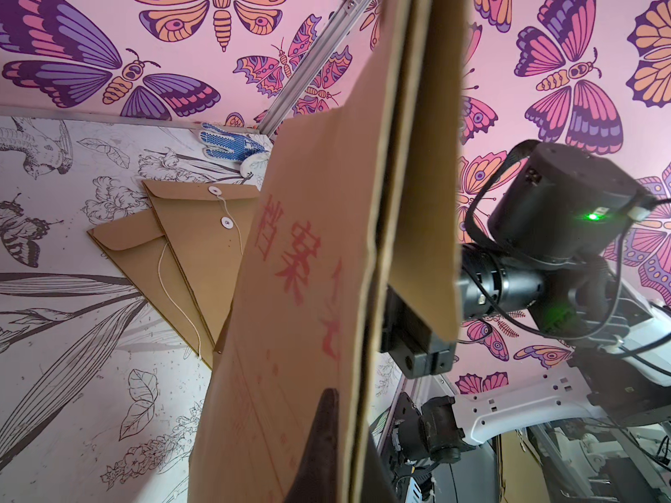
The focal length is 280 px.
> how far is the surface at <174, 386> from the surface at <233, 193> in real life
14.1 in
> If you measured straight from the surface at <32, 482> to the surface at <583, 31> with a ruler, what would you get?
37.5 in
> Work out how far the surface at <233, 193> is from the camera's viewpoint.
23.2 in
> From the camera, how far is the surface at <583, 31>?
20.0 in
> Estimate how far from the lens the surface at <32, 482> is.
9.8 in
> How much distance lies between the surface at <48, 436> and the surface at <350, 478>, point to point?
13.9 in
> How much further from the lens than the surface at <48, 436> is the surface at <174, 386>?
3.5 in
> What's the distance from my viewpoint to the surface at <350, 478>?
2.5 in
